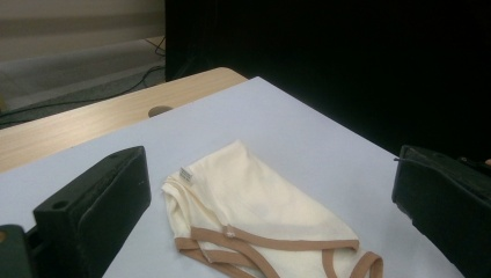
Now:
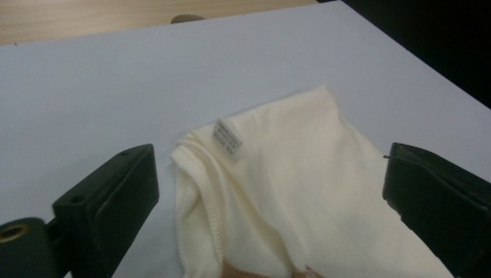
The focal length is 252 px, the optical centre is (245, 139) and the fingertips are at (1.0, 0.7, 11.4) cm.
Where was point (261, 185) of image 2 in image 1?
[206, 194]
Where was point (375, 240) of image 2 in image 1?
[267, 213]
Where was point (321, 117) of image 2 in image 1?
[237, 157]
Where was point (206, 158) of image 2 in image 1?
[178, 186]
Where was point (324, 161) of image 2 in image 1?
[240, 179]
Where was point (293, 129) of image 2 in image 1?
[222, 165]
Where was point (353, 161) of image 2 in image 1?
[256, 177]
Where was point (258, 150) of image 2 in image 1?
[204, 178]
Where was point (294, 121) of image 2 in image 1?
[222, 161]
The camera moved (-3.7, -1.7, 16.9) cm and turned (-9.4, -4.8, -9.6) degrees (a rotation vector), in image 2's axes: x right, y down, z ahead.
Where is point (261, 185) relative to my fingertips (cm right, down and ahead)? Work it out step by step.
Match in image 1: (206, 194)
Lens distortion: small
Corrected for the turn = (206, 194) rotated by (9.4, 4.8, 9.6) degrees = (223, 146)
Shift in y = 146 − 185 = -39 px
Pixels from centre = 146 − 139 = 7 px
Depth = (focal length × move down − pixels from centre × move ahead) ÷ shift = (252 × (-1.7) − 7 × 16.9) ÷ (-39) = (-428.4 − 118.3) ÷ (-39) = -546.7 ÷ (-39) = 14.0 cm
Right of the camera = (x − centre x) × depth ÷ focal length = (261 − 245) × 14.0 ÷ 252 = 0.9 cm
Down from the camera = (y − centre y) × depth ÷ focal length = (185 − 139) × 14.0 ÷ 252 = 2.6 cm
Offset = (right, down, depth) − fingertips = (0.9, 2.6, 14.0) − (1.0, 0.7, 11.4) = (-0.1, 1.9, 2.6) cm
Would the fingertips close on that exact spot? no
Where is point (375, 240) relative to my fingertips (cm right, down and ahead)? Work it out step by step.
Match in image 1: (267, 213)
Lens distortion: small
Corrected for the turn = (267, 213) rotated by (9.4, 4.8, 9.6) degrees = (278, 175)
Shift in x = 278 − 375 = -97 px
Pixels from centre = 278 − 245 = 33 px
Depth = (focal length × move right − pixels from centre × move ahead) ÷ shift = (252 × (-3.7) − 33 × 16.9) ÷ (-97) = (-932.4 − 557.7) ÷ (-97) = -1490.1 ÷ (-97) = 15.4 cm
Right of the camera = (x − centre x) × depth ÷ focal length = (375 − 245) × 15.4 ÷ 252 = 7.9 cm
Down from the camera = (y − centre y) × depth ÷ focal length = (240 − 139) × 15.4 ÷ 252 = 6.2 cm
Offset = (right, down, depth) − fingertips = (7.9, 6.2, 15.4) − (1.0, 0.7, 11.4) = (6.9, 5.5, 4.0) cm
Would the fingertips close on that exact spot? no
